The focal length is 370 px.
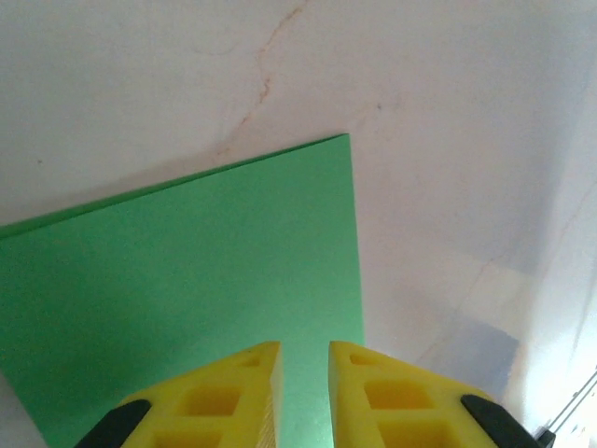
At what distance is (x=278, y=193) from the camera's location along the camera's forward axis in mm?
105

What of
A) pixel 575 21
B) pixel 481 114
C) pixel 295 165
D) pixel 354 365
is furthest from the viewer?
pixel 575 21

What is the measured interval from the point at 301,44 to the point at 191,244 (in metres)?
0.059

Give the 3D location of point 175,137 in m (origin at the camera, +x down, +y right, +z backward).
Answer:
(-0.020, -0.028, -0.084)

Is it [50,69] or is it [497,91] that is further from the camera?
[497,91]

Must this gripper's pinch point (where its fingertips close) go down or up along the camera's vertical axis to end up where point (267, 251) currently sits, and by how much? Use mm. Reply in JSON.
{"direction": "up", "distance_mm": 27}

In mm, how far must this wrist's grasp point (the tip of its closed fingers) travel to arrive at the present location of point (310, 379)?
50

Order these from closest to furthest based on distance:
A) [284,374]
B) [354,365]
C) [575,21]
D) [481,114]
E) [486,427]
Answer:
[486,427] → [354,365] → [284,374] → [481,114] → [575,21]

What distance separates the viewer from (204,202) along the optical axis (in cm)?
9.2

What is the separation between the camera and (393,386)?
7.0cm

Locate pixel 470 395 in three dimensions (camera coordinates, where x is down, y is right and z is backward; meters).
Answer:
(0.030, 0.030, -0.064)

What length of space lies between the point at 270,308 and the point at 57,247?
0.202ft

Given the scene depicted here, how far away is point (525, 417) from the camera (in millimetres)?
358

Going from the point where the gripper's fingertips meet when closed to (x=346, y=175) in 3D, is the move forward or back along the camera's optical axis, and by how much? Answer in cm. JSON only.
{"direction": "forward", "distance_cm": 2.6}

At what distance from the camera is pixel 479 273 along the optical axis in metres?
0.200

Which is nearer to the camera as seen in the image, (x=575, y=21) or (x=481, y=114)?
(x=481, y=114)

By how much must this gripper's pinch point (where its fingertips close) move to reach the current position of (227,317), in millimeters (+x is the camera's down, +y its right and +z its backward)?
(-8, -22, -13)

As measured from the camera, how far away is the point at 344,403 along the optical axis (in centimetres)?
6.4

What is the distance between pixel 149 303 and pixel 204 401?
31 mm

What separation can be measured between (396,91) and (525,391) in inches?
13.11

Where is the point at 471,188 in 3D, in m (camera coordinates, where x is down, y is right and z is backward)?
(-0.016, 0.080, -0.169)

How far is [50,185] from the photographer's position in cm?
7.2

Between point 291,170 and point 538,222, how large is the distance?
0.662 ft

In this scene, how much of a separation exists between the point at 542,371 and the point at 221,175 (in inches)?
15.24

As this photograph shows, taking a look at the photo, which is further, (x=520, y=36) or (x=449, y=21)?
(x=520, y=36)

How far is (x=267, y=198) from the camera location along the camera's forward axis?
103 millimetres

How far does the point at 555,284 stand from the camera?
0.957 feet
